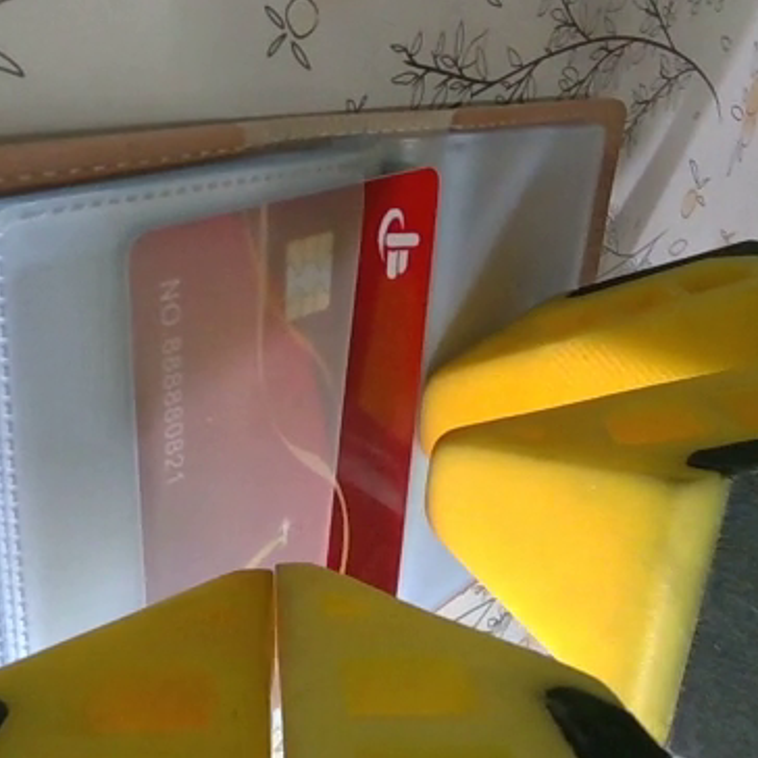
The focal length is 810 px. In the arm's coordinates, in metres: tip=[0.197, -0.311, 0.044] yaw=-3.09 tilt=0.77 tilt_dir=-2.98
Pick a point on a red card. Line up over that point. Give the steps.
Red card: at (296, 413)
Where the gripper would land: (170, 530)
Error right in the picture ≈ 0.023 m
Error up in the picture ≈ 0.010 m
Picture right, in the arm's axes = (cos(yaw), sin(yaw)) = (cos(-3.09), sin(-3.09)) = (-0.999, -0.052)
Picture up, in the arm's axes = (-sin(yaw), cos(yaw)) = (0.052, -0.999)
Move = error right * picture right + error up * picture up = 0.023 * (-0.999, -0.052) + 0.010 * (0.052, -0.999) = (-0.022, -0.011) m
Goal = tip + move = (0.197, -0.311) + (-0.022, -0.011) = (0.175, -0.322) m
Distance to move = sqrt((-0.022)^2 + (-0.011)^2) = 0.025 m
Already lined up (within 0.02 m)? 0.025 >= 0.02, so no
